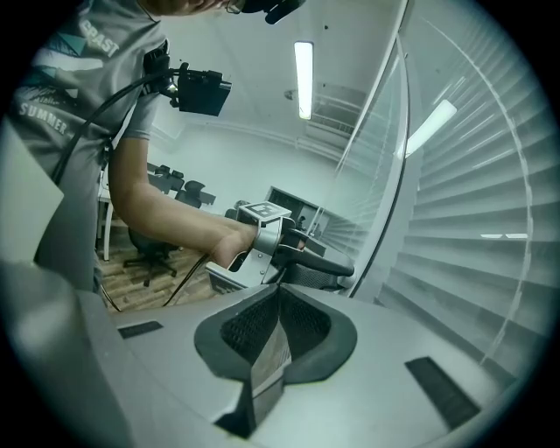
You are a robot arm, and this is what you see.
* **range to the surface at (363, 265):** 0.171 metres
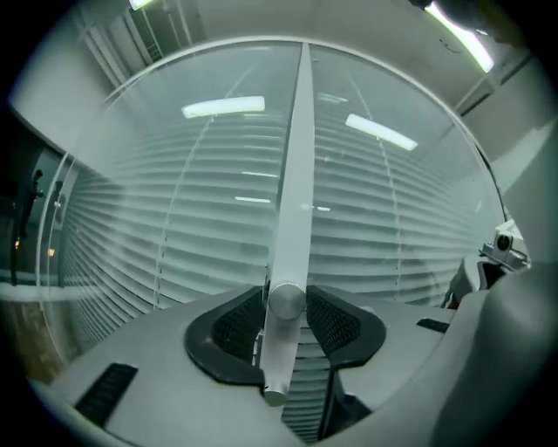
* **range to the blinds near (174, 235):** 0.164 metres
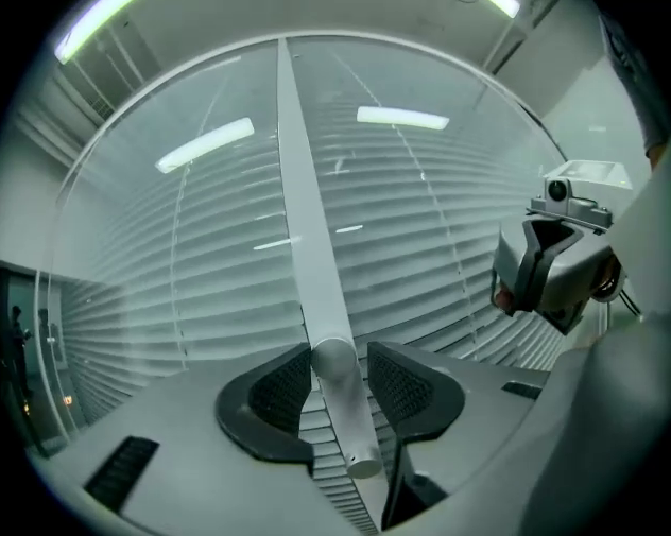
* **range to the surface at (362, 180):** 0.196 metres
